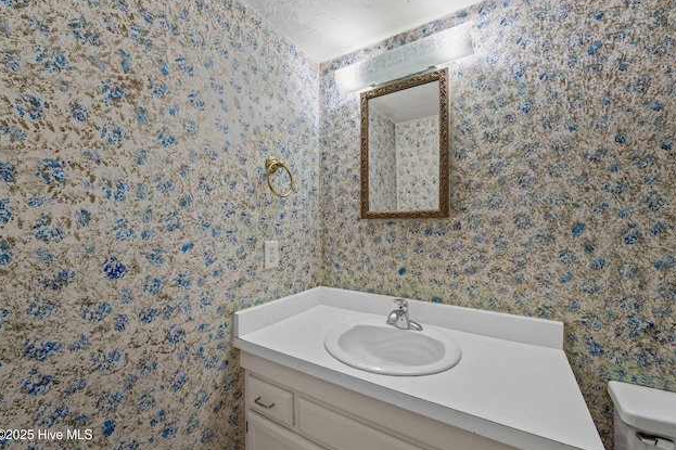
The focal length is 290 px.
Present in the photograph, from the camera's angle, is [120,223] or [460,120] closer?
[120,223]

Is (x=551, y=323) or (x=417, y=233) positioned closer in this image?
(x=551, y=323)

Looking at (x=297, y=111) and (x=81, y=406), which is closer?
(x=81, y=406)

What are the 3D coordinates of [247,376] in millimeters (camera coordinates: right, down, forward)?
(-363, 614, 1177)

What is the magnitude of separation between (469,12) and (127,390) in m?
1.88

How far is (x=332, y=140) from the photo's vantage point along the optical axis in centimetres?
162

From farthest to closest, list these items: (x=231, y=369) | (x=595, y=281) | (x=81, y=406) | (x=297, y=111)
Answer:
1. (x=297, y=111)
2. (x=231, y=369)
3. (x=595, y=281)
4. (x=81, y=406)

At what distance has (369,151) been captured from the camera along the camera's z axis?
1.48 metres

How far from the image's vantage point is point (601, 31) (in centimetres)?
99

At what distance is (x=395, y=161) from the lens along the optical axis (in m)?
1.38

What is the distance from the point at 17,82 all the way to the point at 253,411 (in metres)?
1.25

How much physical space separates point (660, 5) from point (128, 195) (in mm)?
1793

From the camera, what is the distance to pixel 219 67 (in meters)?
1.16

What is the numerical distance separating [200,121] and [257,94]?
34 cm

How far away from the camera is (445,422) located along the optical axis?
73 cm

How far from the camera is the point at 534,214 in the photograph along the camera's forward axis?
1097 mm

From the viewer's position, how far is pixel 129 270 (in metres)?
0.90

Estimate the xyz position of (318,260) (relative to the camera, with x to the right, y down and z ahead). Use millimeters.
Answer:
(-110, 205, 1664)

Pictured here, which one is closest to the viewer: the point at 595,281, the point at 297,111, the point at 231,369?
the point at 595,281

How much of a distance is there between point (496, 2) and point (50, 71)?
5.02 feet

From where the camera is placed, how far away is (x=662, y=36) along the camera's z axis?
3.00 ft

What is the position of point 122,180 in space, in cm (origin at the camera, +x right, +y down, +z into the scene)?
(-65, -13, 88)

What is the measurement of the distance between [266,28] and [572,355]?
1.85 metres
